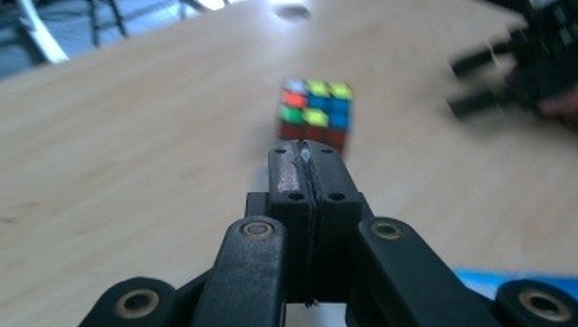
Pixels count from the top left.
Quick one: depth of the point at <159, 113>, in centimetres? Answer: About 36.4 cm
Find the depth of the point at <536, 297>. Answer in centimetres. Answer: About 5.8 cm
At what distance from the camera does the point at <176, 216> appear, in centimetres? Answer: About 28.6 cm
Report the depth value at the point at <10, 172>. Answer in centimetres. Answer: About 30.4 cm
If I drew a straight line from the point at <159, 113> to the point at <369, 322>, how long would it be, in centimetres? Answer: About 33.6 cm
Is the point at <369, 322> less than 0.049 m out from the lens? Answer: No
